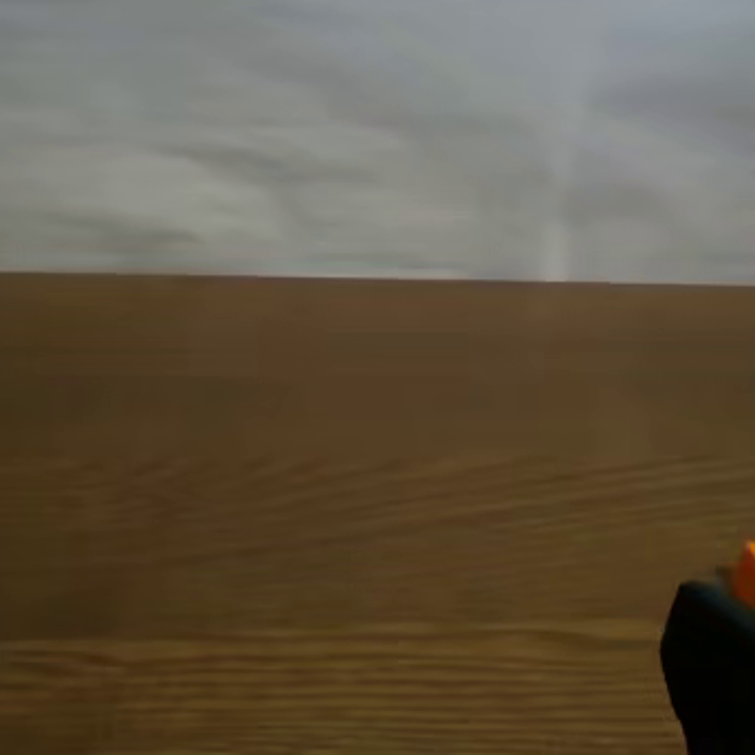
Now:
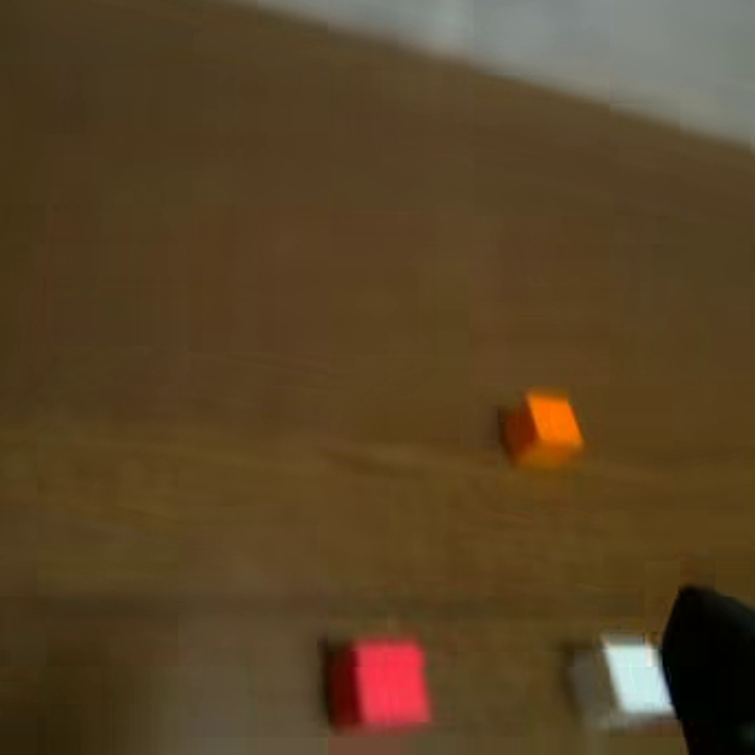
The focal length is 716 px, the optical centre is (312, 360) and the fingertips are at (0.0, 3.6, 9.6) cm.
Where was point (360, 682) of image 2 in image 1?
out of view
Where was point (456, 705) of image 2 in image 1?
out of view
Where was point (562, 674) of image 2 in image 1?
out of view
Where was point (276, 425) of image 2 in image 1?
[481, 613]
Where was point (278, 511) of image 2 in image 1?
[503, 696]
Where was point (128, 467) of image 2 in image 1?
[339, 668]
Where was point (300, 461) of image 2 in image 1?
[515, 644]
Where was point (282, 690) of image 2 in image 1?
out of view
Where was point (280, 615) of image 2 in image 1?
out of view
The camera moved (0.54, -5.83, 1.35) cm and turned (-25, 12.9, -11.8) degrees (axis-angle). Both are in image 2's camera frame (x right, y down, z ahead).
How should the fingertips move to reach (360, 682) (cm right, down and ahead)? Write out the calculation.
Match in image 1: out of view, so can't triangulate
Depth ≈ 25.5 cm
Right of the camera = (x - centre x) · depth / focal length = (360 - 312) · 25.5 / 716 = 1.7 cm
Down from the camera = (y - centre y) · depth / focal length = (682 - 360) · 25.5 / 716 = 11.5 cm
Offset = (right, down, depth) - fingertips = (1.7, 11.5, 25.5) - (0.0, 3.6, 9.6) = (1.7, 7.9, 15.9) cm
Would closing now pinch that exact spot? no
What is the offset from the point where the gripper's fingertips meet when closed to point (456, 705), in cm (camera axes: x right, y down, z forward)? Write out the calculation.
Match in image 1: out of view, so can't triangulate
Depth ≈ 27.9 cm
Right of the camera = (x - centre x) · depth / focal length = (456 - 312) · 27.9 / 716 = 5.6 cm
Down from the camera = (y - centre y) · depth / focal length = (705 - 360) · 27.9 / 716 = 13.4 cm
Offset = (right, down, depth) - fingertips = (5.6, 13.4, 27.9) - (0.0, 3.6, 9.6) = (5.6, 9.8, 18.3) cm
Would closing now pinch that exact spot? no
